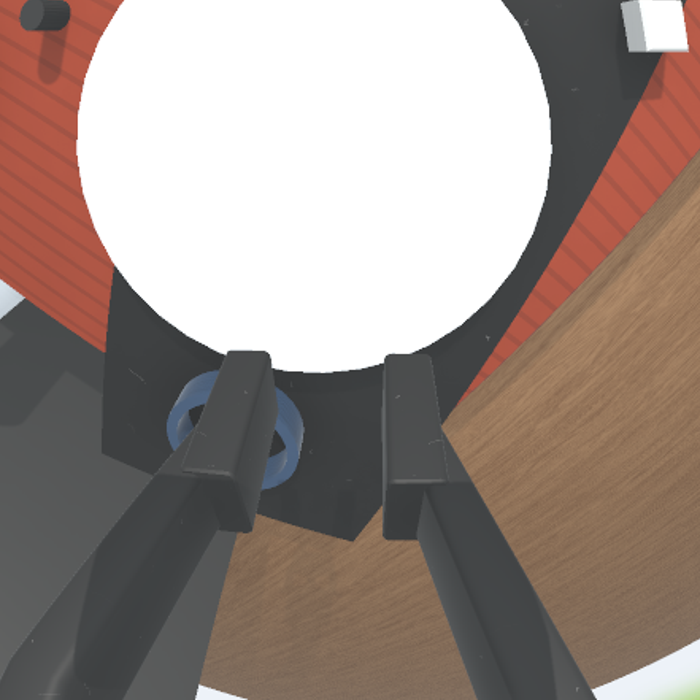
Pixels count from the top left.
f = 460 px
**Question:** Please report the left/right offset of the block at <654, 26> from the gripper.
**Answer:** 14.0 cm to the right

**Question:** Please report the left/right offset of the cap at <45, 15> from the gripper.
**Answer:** 15.4 cm to the left

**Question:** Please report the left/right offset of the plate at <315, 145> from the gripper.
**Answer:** 1.8 cm to the left

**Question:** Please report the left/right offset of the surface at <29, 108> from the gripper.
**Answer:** 19.1 cm to the left

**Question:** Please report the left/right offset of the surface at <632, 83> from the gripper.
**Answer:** 14.2 cm to the right

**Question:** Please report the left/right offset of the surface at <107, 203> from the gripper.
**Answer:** 12.9 cm to the left

